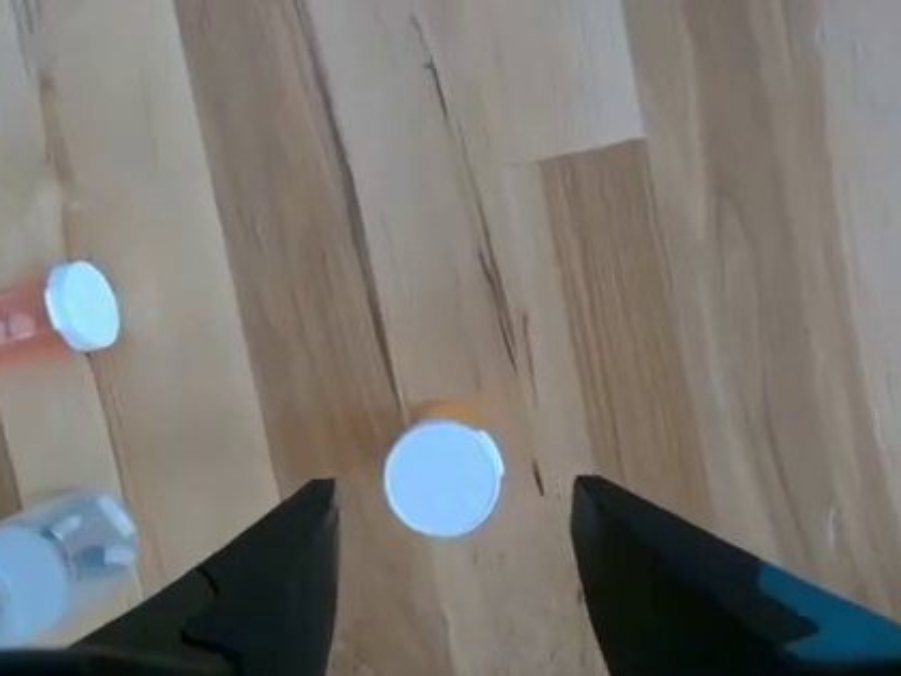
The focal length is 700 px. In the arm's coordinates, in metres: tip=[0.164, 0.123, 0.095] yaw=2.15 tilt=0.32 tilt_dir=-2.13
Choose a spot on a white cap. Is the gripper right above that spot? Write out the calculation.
White cap: pixel (441, 471)
Going straight down, the gripper lands at: (476, 454)
Offset right in the picture ≈ -0.008 m
Offset up in the picture ≈ -0.005 m
Picture right, in the arm's axes = (cos(yaw), sin(yaw)) = (cos(2.15), sin(2.15)) = (-0.547, 0.837)
Picture up, in the arm's axes = (-sin(yaw), cos(yaw)) = (-0.837, -0.547)
Move = offset right × picture right + offset up × picture up = -0.008 × (-0.547, 0.837) + (-0.005) × (-0.837, -0.547) = (0.009, -0.004) m
Goal = tip + move = (0.164, 0.123) + (0.009, -0.004) = (0.173, 0.119) m
Distance to move = √(0.009² + (-0.004)²) = 0.010 m
Lined up (within 0.02 m)? 0.010 < 0.02, so yes
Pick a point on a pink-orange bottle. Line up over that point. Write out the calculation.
Pink-orange bottle: pixel (56, 313)
Going straight down, the gripper lands at: (476, 454)
Offset right in the picture ≈ -0.121 m
Offset up in the picture ≈ 0.032 m
Picture right, in the arm's axes = (cos(yaw), sin(yaw)) = (cos(2.15), sin(2.15)) = (-0.547, 0.837)
Picture up, in the arm's axes = (-sin(yaw), cos(yaw)) = (-0.837, -0.547)
Move = offset right × picture right + offset up × picture up = -0.121 × (-0.547, 0.837) + 0.032 × (-0.837, -0.547) = (0.039, -0.119) m
Goal = tip + move = (0.164, 0.123) + (0.039, -0.119) = (0.203, 0.004) m
Distance to move = √(0.039² + (-0.119)²) = 0.125 m
Lined up before moving (within 0.02 m)? 0.125 ≥ 0.02, so no
